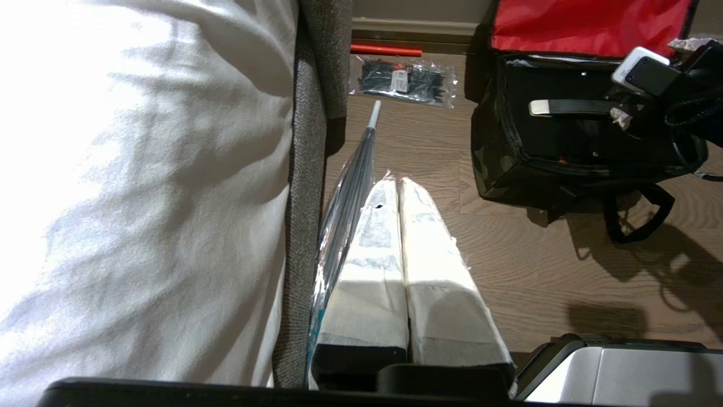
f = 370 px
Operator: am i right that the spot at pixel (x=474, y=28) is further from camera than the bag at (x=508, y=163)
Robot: Yes
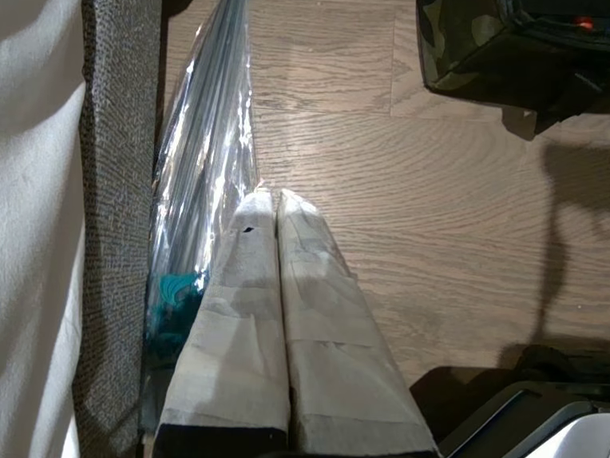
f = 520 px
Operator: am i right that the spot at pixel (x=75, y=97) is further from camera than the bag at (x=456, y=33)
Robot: No
